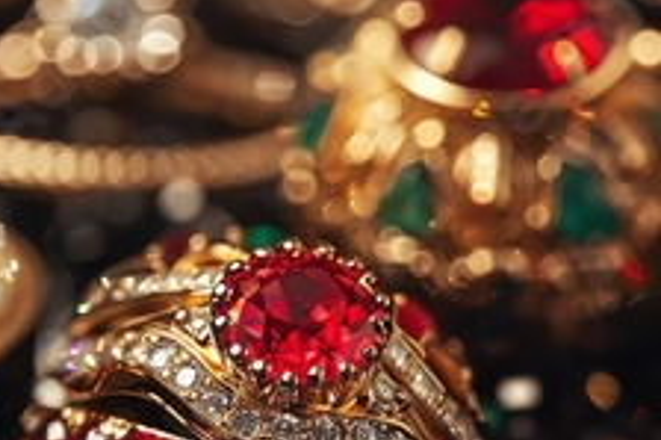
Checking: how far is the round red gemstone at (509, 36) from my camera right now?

17.2 centimetres from the camera.

